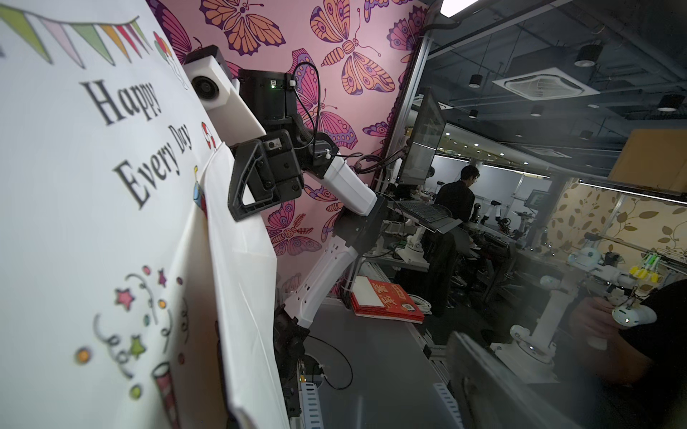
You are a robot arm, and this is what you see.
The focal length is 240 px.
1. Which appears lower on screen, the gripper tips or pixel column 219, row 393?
In the shot, pixel column 219, row 393 appears lower than the gripper tips.
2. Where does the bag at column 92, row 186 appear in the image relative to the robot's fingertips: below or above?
In the image, the bag at column 92, row 186 is above the robot's fingertips.
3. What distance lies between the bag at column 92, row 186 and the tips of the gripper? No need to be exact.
Around 9 cm, I'd say.
